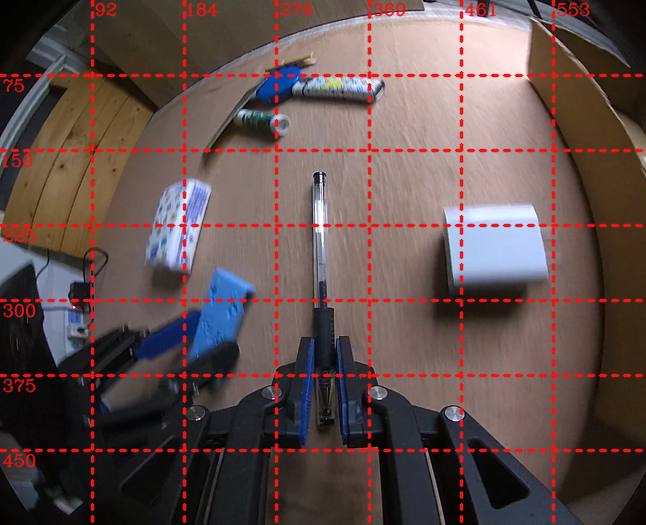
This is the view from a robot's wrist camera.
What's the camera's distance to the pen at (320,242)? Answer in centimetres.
The distance between the lens and the pen at (320,242) is 14.0cm.
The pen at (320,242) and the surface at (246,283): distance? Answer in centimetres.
The real-world distance between the pen at (320,242) and the surface at (246,283) is approximately 5.7cm.
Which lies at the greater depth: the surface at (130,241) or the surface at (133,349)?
When the surface at (130,241) and the surface at (133,349) are compared by camera distance, the farther is the surface at (130,241).
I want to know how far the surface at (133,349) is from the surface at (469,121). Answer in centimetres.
distance from the surface at (133,349) to the surface at (469,121) is roughly 27.7cm
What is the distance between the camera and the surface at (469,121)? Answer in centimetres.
From where the picture was taken, the surface at (469,121) is about 12.0cm away.
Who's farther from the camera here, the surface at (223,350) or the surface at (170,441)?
Of the pair the surface at (223,350) and the surface at (170,441), the one farther out is the surface at (223,350).
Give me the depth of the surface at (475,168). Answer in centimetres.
The depth at the surface at (475,168) is 11.5cm.
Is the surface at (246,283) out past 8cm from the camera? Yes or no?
yes
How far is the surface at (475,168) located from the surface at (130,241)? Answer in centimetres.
A string stretched from the surface at (475,168) to the surface at (130,241) would measure 38.4cm.
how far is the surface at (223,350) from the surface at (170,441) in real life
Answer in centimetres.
The 3D distance between the surface at (170,441) and the surface at (223,350) comes to 8.8cm.
